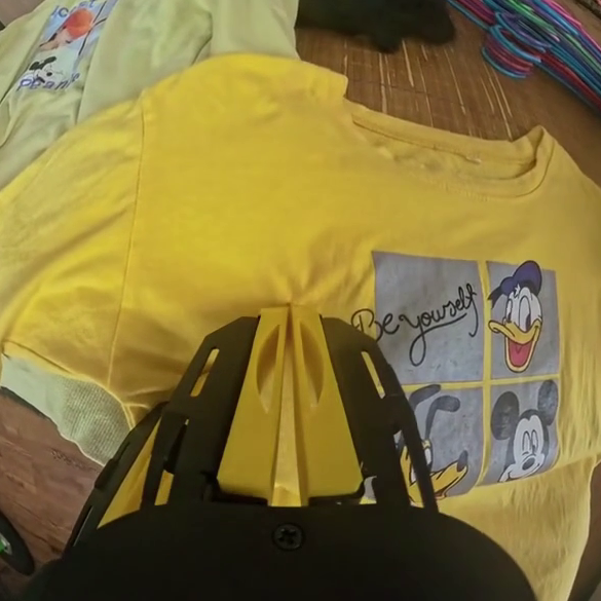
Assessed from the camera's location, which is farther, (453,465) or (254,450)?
(453,465)

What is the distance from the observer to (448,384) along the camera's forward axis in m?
0.203

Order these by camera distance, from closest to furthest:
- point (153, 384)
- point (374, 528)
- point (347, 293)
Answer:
point (374, 528) < point (153, 384) < point (347, 293)

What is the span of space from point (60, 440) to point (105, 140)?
125.6cm

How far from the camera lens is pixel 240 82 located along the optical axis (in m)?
0.194

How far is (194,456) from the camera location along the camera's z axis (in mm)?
60

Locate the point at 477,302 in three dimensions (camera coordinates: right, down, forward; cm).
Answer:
(15.2, 0.0, 22.1)

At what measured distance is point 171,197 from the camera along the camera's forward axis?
0.177 metres

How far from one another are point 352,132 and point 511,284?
0.204m

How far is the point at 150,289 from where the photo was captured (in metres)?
0.170

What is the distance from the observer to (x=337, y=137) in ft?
0.730

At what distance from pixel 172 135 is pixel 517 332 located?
1.095 feet

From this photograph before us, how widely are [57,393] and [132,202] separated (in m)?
0.151

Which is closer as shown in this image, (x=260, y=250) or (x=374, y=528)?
(x=374, y=528)

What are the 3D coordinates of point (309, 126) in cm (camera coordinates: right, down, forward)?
(0.9, -14.2, 21.1)

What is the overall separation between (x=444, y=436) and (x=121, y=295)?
256 mm

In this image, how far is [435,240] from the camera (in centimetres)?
22.5

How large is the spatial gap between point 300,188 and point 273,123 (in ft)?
0.196

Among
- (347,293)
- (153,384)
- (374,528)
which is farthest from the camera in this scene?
(347,293)

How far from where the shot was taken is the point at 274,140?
7.81 inches

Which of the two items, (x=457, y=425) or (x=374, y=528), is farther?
(x=457, y=425)

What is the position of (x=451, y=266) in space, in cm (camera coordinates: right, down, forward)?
(12.7, -2.9, 22.3)

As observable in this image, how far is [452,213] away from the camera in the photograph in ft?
0.768
